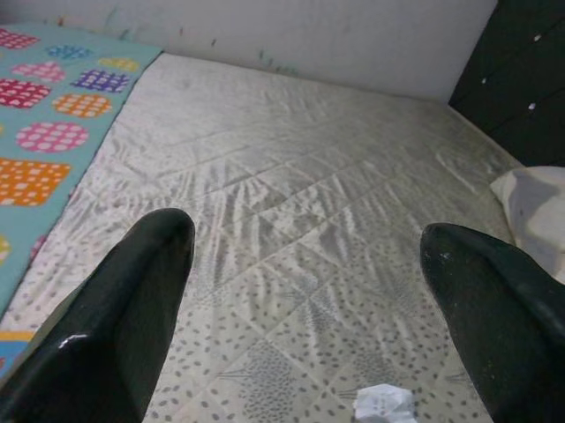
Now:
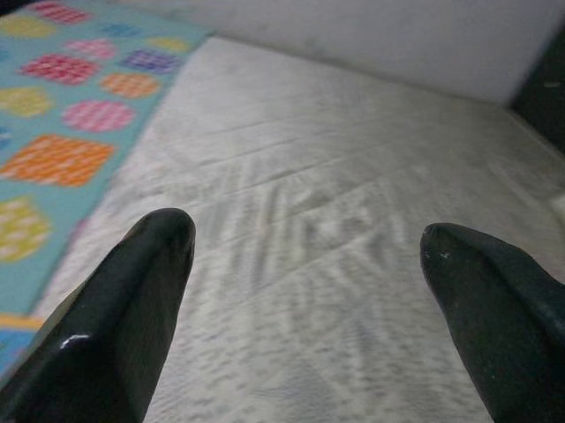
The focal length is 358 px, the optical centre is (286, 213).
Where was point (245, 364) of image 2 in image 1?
[211, 351]
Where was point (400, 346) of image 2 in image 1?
[353, 323]
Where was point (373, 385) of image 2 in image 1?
[330, 358]
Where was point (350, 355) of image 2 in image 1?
[307, 335]
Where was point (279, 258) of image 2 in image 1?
[239, 255]
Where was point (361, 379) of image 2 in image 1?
[318, 354]
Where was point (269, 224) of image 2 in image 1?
[229, 225]
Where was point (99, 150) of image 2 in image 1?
[57, 169]
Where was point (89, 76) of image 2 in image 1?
[41, 99]
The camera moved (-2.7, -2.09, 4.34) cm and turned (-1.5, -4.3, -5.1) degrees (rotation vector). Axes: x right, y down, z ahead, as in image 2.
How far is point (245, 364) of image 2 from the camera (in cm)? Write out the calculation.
Same point in image 1: (211, 351)
Lens distortion: small
With the camera's turn undone = (211, 351) rotated by (1.5, 4.3, 5.1) degrees = (228, 333)
Shift in y = 333 - 364 = -31 px
Pixels from centre = 333 - 213 = 120 px
Depth = (focal length * move down - pixels from centre * move ahead) / shift = (358 * (-2.09) - 120 * 4.34) / (-31) = (-748.22 - 520.8) / (-31) = -1269.02 / (-31) = 40.9 cm
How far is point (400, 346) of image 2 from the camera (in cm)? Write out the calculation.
Same point in image 1: (353, 323)
Lens distortion: small
With the camera's turn undone = (353, 323) rotated by (1.5, 4.3, 5.1) degrees = (371, 321)
Shift in x = 371 - 400 = -29 px
Pixels from centre = 371 - 286 = 85 px
Depth = (focal length * move right - pixels from centre * move ahead) / shift = (358 * (-2.7) - 85 * 4.34) / (-29) = (-966.6 - 368.9) / (-29) = -1335.5 / (-29) = 46.1 cm
